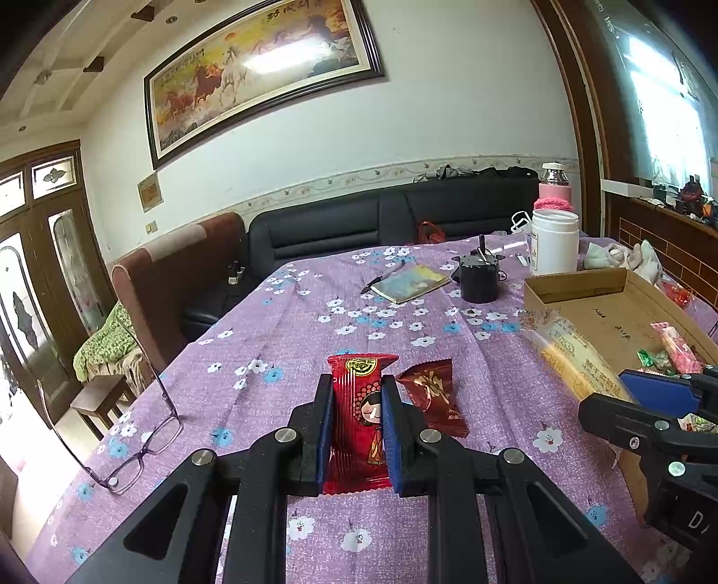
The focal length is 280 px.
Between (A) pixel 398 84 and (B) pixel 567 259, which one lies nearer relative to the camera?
(B) pixel 567 259

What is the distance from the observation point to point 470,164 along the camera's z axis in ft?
4.462

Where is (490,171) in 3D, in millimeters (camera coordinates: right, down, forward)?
(765, -780, 1283)

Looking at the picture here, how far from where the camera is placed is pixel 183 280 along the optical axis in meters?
1.206

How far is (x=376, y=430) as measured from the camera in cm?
10.3

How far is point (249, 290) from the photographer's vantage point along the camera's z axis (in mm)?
1402

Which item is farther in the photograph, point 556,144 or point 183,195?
point 183,195

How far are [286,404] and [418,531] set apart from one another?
0.172 meters

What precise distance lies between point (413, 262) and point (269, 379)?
1.167 ft

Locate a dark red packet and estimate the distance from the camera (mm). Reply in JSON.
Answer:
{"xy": [433, 395], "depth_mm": 197}

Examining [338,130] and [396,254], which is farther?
[338,130]

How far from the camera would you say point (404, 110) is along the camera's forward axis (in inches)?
50.47

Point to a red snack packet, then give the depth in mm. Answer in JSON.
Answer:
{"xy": [359, 413], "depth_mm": 105}

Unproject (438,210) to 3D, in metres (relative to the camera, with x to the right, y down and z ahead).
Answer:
(0.430, -0.512, 1.305)

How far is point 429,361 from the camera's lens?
9.72 inches

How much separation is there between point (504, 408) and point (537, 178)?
1.602m

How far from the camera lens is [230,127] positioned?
56.74 inches

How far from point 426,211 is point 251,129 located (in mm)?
1263

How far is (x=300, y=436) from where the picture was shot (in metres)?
0.079
